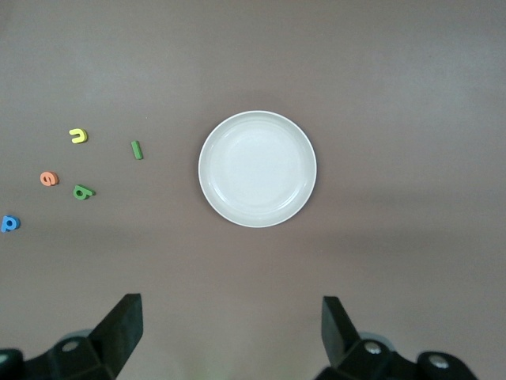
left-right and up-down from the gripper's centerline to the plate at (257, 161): Right by 2 cm, then up by 7 cm
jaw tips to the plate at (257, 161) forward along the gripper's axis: 38 cm
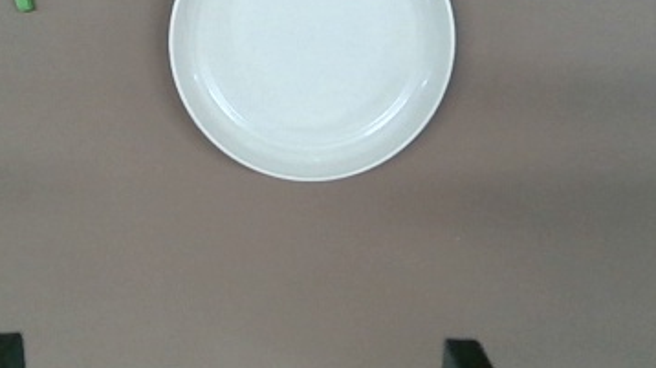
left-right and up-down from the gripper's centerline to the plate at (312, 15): Right by 3 cm, then up by 8 cm
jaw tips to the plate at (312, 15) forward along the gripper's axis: 36 cm
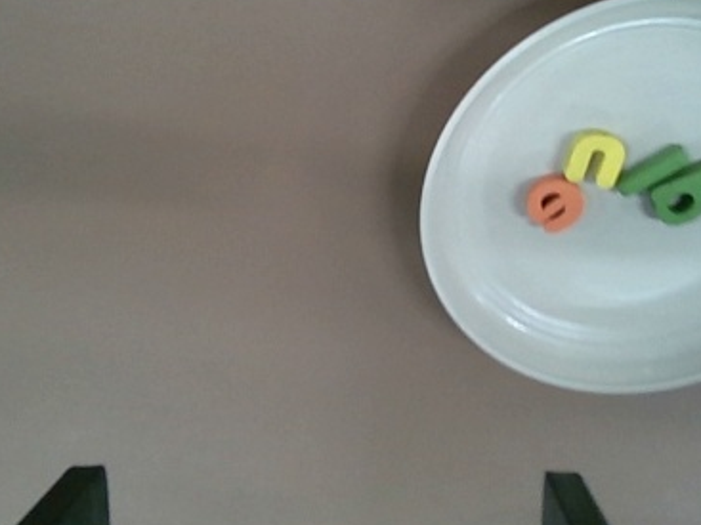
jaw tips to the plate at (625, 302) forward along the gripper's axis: 20 cm
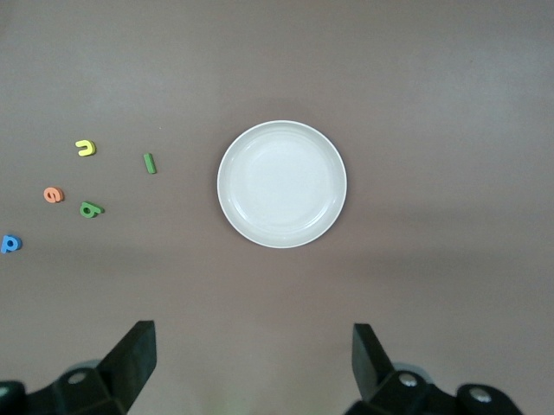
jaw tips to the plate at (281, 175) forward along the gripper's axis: 38 cm
